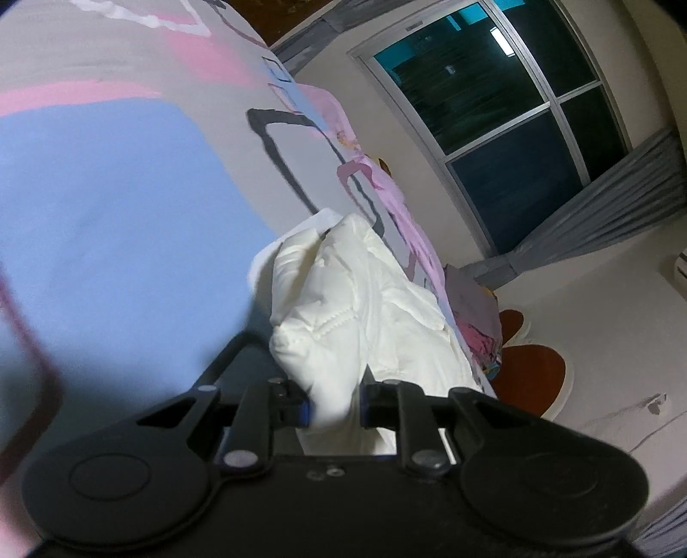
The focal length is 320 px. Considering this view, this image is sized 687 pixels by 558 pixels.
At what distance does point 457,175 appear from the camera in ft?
5.796

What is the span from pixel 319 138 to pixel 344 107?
4.509 feet

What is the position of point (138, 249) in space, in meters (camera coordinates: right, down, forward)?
(-0.116, -0.024, 0.156)

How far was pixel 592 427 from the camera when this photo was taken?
3.467ft

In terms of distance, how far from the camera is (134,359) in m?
0.129

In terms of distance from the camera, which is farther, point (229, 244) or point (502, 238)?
point (502, 238)

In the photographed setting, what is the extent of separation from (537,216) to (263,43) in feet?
6.337

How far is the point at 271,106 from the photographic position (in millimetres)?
389

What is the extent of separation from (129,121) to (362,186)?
1.513 ft

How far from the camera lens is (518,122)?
1521mm

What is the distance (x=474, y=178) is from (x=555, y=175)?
0.583 m

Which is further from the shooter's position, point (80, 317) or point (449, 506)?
point (80, 317)

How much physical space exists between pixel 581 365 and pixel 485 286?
849 millimetres

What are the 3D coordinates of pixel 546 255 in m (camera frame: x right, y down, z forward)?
(1.358, -0.234, 1.792)

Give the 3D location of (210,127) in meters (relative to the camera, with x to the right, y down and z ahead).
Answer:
(-0.121, -0.151, 0.251)

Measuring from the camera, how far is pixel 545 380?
141.4cm

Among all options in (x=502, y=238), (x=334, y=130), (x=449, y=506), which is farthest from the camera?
(x=502, y=238)

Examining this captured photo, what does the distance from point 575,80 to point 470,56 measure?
735 mm

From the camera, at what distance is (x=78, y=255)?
12.1 centimetres

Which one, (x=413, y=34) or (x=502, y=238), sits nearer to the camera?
(x=413, y=34)

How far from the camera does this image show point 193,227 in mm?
198

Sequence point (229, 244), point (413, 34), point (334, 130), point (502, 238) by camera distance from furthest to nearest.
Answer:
1. point (502, 238)
2. point (413, 34)
3. point (334, 130)
4. point (229, 244)

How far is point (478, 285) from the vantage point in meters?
1.836
